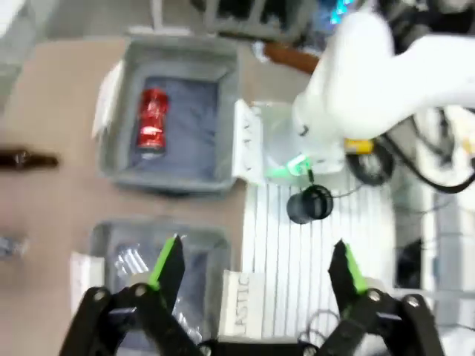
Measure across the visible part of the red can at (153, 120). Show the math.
Actual size ≈ 4.7 cm
Edge pixels: (139, 119), (164, 121)
Size in pixels = sqrt((164 - 139)^2 + (121 - 119)^2) = 25 px
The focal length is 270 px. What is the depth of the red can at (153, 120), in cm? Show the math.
Depth = focal length * actual size / size in pixels = 270 * 4.7 / 25 = 50.8 cm
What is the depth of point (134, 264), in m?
0.428
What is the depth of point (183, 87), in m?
0.538
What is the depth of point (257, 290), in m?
0.428
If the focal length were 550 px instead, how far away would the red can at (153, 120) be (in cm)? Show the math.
Depth = focal length * actual size / size in pixels = 550 * 4.7 / 25 = 103.4 cm
